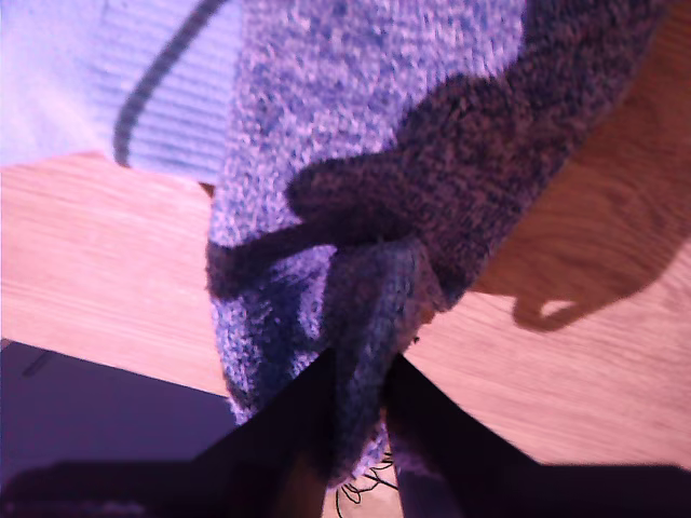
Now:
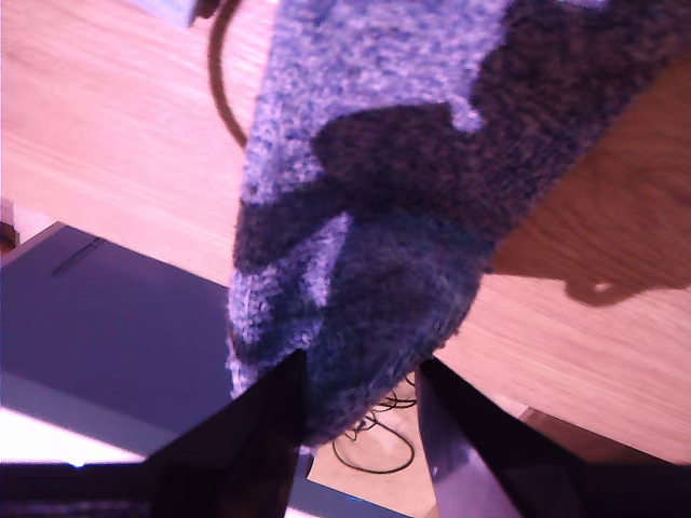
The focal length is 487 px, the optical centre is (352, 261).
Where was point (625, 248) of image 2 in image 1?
[530, 308]
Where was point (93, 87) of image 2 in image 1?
[27, 219]
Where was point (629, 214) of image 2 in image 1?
[526, 278]
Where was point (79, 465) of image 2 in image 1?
on the gripper
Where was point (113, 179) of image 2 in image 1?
[55, 296]
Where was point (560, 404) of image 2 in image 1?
hidden
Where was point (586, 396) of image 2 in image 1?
[531, 445]
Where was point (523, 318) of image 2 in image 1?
[455, 379]
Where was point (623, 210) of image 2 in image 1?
[520, 276]
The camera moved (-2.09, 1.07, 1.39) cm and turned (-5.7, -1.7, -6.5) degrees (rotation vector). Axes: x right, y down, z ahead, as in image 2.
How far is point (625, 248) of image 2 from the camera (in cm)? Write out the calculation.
Match in image 1: (530, 308)
Lens distortion: small
With the camera's turn undone = (530, 308) rotated by (5.7, 1.7, 6.5) degrees = (542, 280)
Shift in x = 542 - 625 = -83 px
Pixels from centre = 542 - 352 = 190 px
Depth = (focal length · move right - pixels from centre · move ahead) / shift = (487 · (-2.09) - 190 · 1.39) / (-83) = (-1017.83 - 264.1) / (-83) = -1281.93 / (-83) = 15.4 cm
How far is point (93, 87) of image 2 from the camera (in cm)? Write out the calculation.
Match in image 1: (27, 219)
Lens distortion: small
With the camera's turn undone = (27, 219) rotated by (5.7, 1.7, 6.5) degrees = (52, 135)
Shift in y = 135 - 87 = 48 px
Pixels from centre = 135 - 261 = -126 px
Depth = (focal length · move down - pixels from centre · move ahead) / shift = (487 · 1.07 - (-126) · 1.39) / 48 = (521.09 - (-175.14)) / 48 = 696.23 / 48 = 14.5 cm
